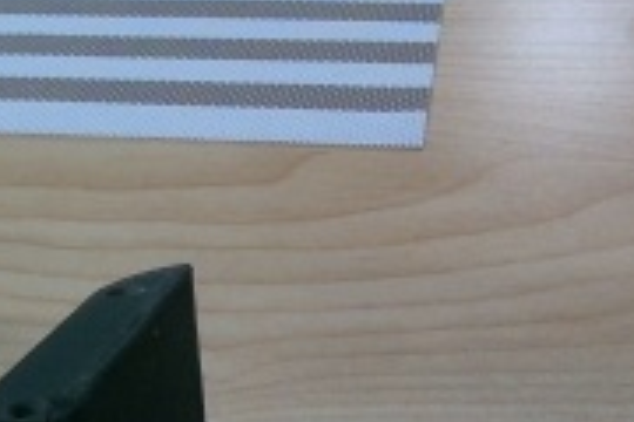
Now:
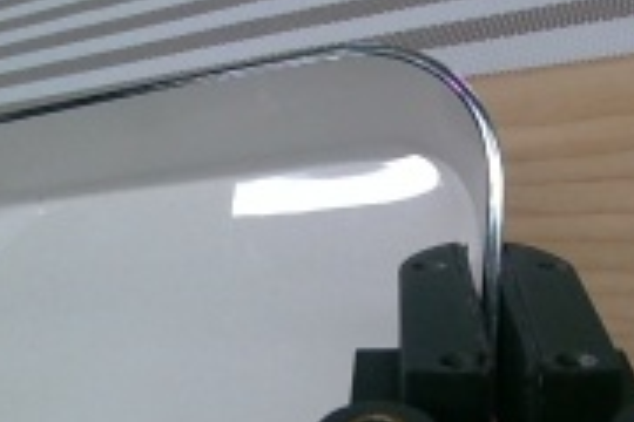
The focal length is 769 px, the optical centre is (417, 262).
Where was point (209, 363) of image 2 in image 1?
out of view
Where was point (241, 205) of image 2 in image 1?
out of view
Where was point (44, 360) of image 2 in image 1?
out of view
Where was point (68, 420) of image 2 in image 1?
out of view
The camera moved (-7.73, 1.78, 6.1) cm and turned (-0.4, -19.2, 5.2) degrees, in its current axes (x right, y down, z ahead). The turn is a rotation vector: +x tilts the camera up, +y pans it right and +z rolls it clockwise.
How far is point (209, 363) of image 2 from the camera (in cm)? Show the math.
In image 1: out of view, so can't triangulate
Depth ≈ 14.9 cm
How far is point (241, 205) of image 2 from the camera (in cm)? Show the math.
In image 1: out of view, so can't triangulate
Depth ≈ 17.0 cm
